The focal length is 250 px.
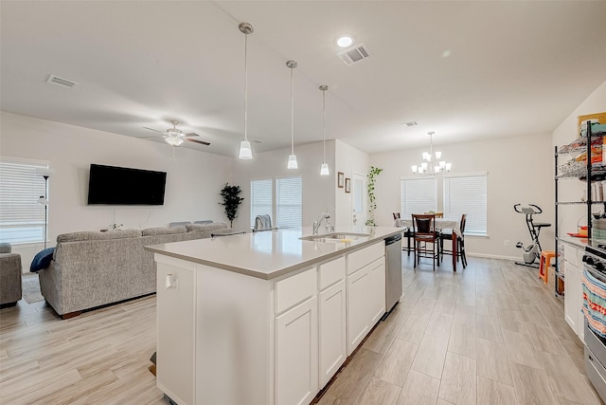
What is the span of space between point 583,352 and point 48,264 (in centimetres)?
539

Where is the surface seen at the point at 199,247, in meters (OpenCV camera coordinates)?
(-0.74, 0.32, 1.80)

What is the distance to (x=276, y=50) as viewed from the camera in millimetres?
2430

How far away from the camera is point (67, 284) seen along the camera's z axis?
275 cm

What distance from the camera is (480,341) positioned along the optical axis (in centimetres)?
229

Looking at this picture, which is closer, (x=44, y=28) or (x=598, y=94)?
(x=44, y=28)

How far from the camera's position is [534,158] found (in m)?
5.30

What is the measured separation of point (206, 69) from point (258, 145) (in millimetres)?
3502

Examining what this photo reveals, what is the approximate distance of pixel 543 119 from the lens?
435 cm

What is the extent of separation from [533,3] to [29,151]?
6.90 metres

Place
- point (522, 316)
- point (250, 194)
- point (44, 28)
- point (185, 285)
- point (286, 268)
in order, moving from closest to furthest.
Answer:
point (286, 268) < point (185, 285) < point (44, 28) < point (522, 316) < point (250, 194)

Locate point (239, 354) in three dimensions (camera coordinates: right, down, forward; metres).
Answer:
(-0.33, 0.78, 1.30)

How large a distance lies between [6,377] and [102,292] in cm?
118

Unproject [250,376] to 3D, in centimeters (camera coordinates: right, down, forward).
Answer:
(-26, 86, 125)

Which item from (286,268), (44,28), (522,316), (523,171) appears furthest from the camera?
(523,171)

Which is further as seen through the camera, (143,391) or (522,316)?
(522,316)

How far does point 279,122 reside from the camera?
4.57m

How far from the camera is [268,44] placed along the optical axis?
91.7 inches

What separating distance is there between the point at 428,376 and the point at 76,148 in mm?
6494

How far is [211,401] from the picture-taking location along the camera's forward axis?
1.38 m

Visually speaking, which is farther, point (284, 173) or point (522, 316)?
point (284, 173)

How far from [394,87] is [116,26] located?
9.52ft

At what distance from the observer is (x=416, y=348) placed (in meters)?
2.20
